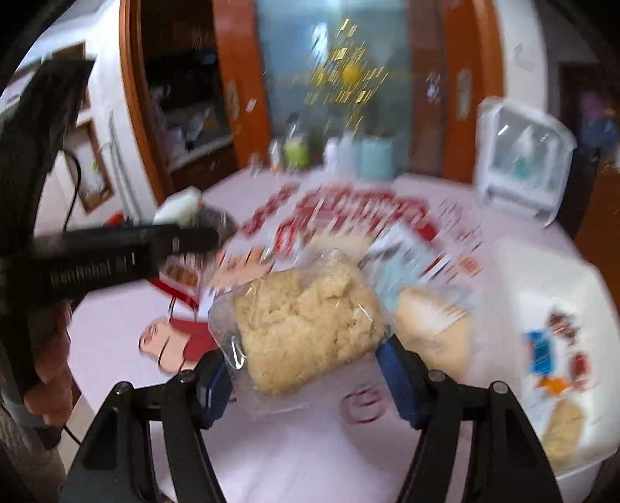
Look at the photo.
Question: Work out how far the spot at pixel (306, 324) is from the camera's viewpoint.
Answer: Approx. 9.5cm

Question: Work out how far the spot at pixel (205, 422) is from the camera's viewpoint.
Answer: Approx. 5.7cm

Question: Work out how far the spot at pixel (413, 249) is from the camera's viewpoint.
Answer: Approx. 32.6cm

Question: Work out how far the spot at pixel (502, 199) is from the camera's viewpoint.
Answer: Approx. 45.0cm

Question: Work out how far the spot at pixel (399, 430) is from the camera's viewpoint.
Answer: Approx. 17.1cm

